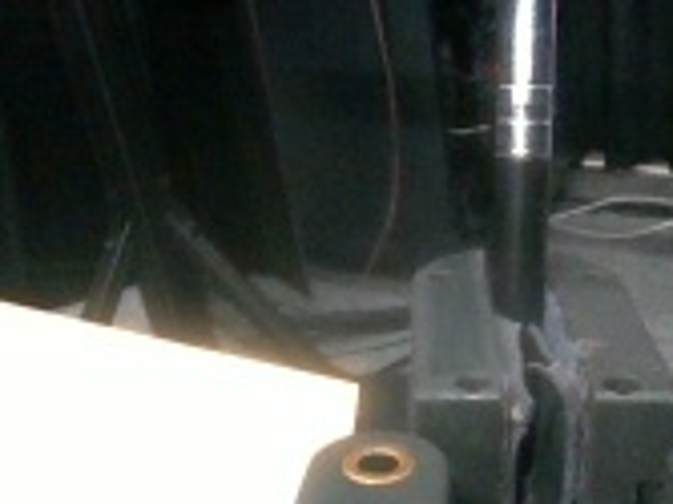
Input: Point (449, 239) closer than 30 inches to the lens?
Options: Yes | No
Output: No
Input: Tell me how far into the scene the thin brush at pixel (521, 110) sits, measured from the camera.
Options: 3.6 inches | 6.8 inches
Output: 3.6 inches
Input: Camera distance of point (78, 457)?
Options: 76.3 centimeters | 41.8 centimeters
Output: 41.8 centimeters
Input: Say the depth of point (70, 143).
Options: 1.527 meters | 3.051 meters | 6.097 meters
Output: 1.527 meters
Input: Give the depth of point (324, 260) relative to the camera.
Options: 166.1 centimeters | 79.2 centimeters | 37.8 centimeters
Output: 166.1 centimeters
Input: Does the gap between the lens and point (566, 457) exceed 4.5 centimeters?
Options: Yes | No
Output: Yes
